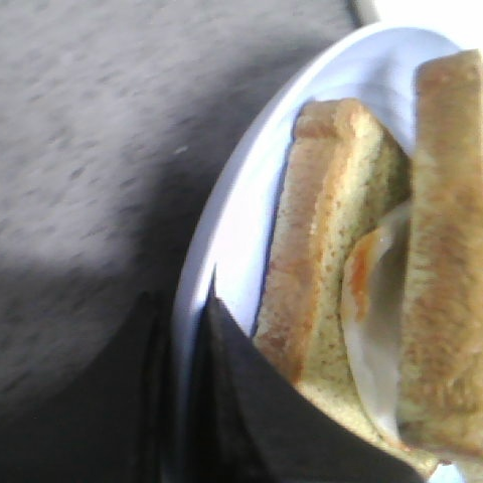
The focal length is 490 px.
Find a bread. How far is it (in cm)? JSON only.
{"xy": [453, 326], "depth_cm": 12.0}
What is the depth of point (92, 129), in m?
0.142
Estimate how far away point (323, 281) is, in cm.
14.2
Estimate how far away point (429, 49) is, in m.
0.176
